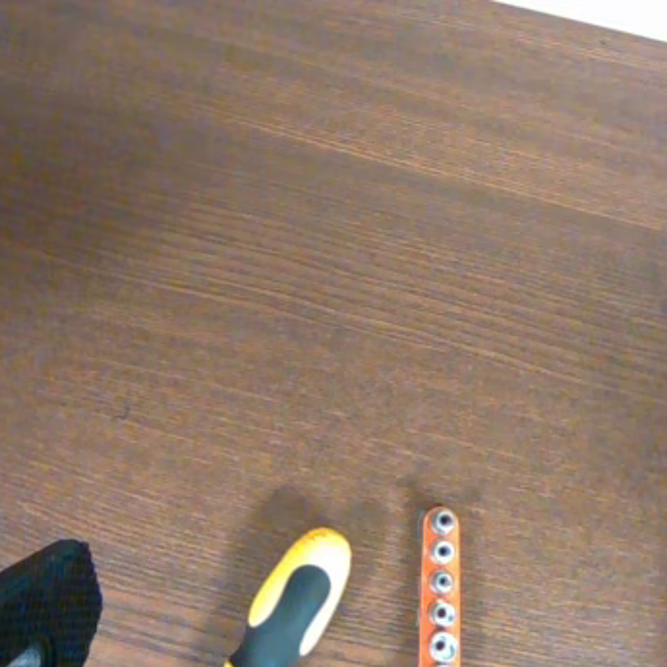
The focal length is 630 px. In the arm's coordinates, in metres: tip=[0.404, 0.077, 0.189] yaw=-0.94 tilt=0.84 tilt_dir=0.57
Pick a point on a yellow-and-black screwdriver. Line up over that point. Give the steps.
Yellow-and-black screwdriver: pixel (294, 602)
Spot straight below the gripper: (364, 589)
Gap right in the picture ≈ -0.028 m
Gap up in the picture ≈ -0.006 m
Picture right, in the arm's axes = (cos(yaw), sin(yaw)) = (cos(-0.94), sin(-0.94)) = (0.590, -0.808)
Picture up, in the arm's axes = (-sin(yaw), cos(yaw)) = (0.808, 0.590)
Move = gap right × picture right + gap up × picture up = -0.028 × (0.590, -0.808) + (-0.006) × (0.808, 0.590) = (-0.021, 0.019) m
Target = tip + move = (0.404, 0.077) + (-0.021, 0.019) = (0.383, 0.096) m
Length of the move = √((-0.021)² + 0.019²) = 0.028 m
Already lined up (within 0.02 m)? 0.028 ≥ 0.02, so no
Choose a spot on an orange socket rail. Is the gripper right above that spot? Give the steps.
Orange socket rail: pixel (441, 524)
Spot straight below the gripper: (364, 589)
Gap right in the picture ≈ 0.033 m
Gap up in the picture ≈ 0.027 m
Picture right, in the arm's axes = (cos(yaw), sin(yaw)) = (cos(-0.94), sin(-0.94)) = (0.590, -0.808)
Picture up, in the arm's axes = (-sin(yaw), cos(yaw)) = (0.808, 0.590)
Move = gap right × picture right + gap up × picture up = 0.033 × (0.590, -0.808) + 0.027 × (0.808, 0.590) = (0.041, -0.011) m
Target = tip + move = (0.404, 0.077) + (0.041, -0.011) = (0.445, 0.066) m
Length of the move = √(0.041² + (-0.011)²) = 0.042 m
Lined up (within 0.02 m)? 0.042 ≥ 0.02, so no
